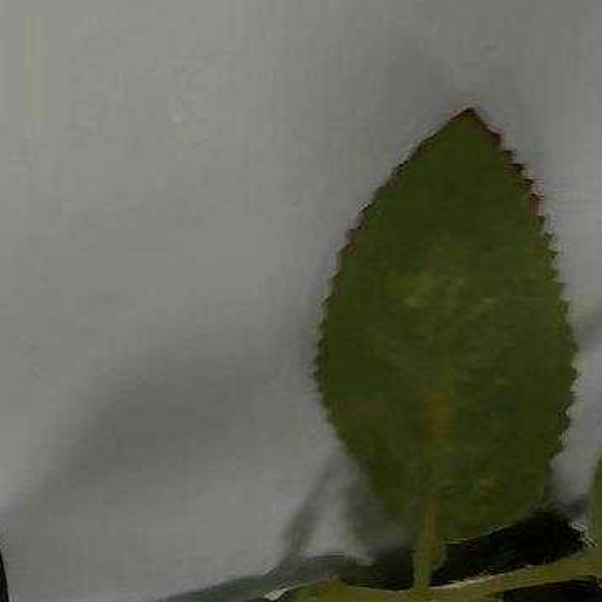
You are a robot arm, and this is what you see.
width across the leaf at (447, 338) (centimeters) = 3.5
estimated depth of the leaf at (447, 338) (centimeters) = 8.3
